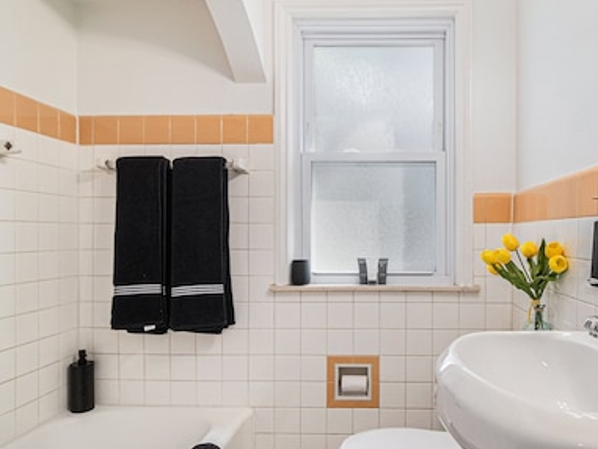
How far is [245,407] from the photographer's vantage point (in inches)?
78.7

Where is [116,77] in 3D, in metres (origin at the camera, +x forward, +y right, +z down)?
(2.17, -0.75, -0.62)

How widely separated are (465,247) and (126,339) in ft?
4.89

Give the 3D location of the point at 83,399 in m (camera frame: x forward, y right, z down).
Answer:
(2.05, -0.86, 0.72)

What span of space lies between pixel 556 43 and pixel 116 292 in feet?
6.05

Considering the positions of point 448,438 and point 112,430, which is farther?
point 112,430

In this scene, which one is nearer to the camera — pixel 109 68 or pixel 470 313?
pixel 470 313

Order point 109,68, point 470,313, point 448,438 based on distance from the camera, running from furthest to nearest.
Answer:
point 109,68
point 470,313
point 448,438

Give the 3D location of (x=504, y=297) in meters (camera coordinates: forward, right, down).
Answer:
(1.83, 0.86, 0.31)

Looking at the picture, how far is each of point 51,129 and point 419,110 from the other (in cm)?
153

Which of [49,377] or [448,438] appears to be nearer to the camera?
[448,438]

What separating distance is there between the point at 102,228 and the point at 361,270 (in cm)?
113

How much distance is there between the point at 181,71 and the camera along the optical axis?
212cm

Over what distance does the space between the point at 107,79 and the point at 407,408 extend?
1891mm

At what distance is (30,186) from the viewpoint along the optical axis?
1923 millimetres

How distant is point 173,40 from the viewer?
2.13m

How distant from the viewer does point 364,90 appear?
215cm

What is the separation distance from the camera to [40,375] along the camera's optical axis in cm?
196

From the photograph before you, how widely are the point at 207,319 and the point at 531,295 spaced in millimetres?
1208

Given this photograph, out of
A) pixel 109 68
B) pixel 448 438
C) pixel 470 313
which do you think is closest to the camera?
pixel 448 438

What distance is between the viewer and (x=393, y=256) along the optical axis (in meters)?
2.09

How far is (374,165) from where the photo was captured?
2.11 m

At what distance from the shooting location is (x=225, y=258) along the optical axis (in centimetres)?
195
